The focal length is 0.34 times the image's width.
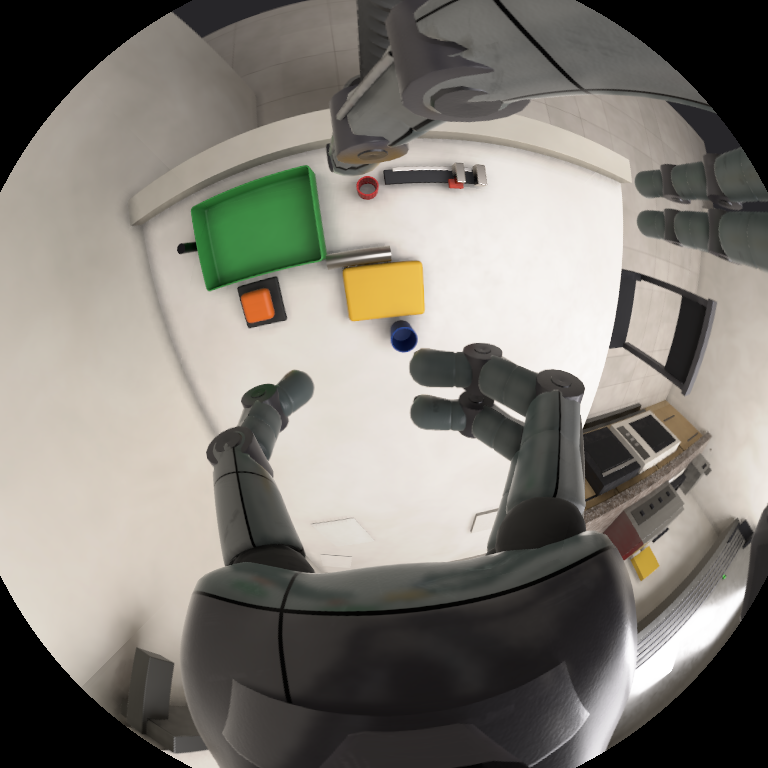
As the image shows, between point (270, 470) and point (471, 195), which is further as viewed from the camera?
point (471, 195)

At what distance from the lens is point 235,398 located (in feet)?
1.814

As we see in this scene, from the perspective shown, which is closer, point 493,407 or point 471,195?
point 493,407

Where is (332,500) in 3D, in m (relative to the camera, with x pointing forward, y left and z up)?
(0.768, 0.167, -0.377)

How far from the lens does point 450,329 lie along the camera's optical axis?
499 millimetres

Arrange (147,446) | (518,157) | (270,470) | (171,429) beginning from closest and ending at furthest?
1. (270,470)
2. (518,157)
3. (147,446)
4. (171,429)

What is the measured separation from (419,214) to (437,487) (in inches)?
28.94

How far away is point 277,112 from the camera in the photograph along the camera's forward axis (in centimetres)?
70.9

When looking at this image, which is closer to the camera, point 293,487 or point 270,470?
point 270,470

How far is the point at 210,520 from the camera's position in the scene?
1.616ft

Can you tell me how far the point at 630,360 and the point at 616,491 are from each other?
46.02 inches

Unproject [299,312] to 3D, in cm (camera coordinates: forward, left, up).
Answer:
(46.4, 16.1, 13.7)

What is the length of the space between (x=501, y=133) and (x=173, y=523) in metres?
0.990

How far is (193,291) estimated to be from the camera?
0.415 meters

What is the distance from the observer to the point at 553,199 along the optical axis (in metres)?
0.353

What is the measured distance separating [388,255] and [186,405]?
0.567 m

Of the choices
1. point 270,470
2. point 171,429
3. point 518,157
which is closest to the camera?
point 270,470

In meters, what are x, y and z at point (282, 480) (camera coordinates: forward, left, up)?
(0.710, 0.309, -0.294)

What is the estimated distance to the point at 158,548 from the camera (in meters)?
0.297

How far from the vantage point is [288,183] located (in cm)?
33.4

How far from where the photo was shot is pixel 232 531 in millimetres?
48

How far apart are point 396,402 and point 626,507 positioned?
7.117 feet

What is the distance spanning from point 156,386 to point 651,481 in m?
2.836
